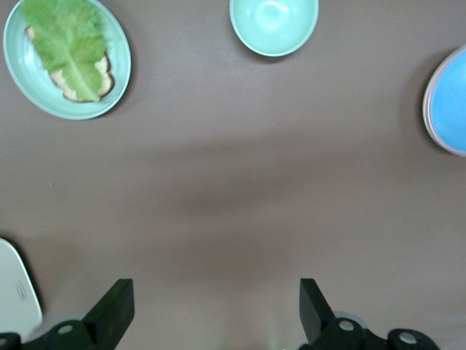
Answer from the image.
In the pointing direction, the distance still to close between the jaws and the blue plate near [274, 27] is 33.3 cm.
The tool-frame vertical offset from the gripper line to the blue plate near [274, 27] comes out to 28.7 cm up.
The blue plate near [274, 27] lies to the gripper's right.
